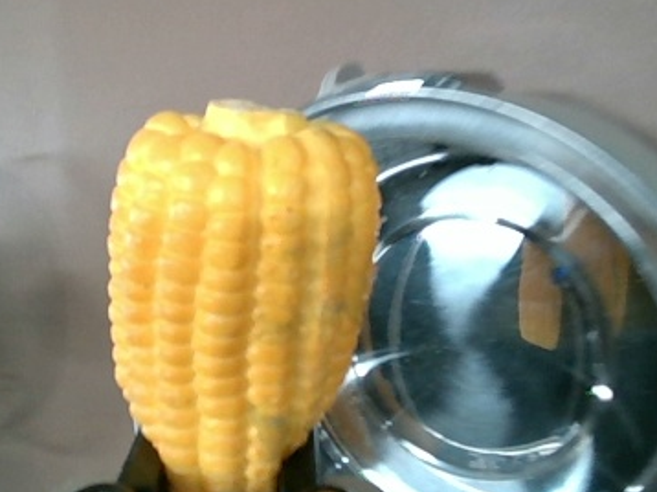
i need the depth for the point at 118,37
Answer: Approximately 50.0 centimetres
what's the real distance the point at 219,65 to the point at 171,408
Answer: Approximately 37.0 centimetres
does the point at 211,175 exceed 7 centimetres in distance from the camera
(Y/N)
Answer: Y
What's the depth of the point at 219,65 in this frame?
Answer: Approximately 46.2 centimetres
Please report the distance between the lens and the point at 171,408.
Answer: Approximately 12.6 centimetres
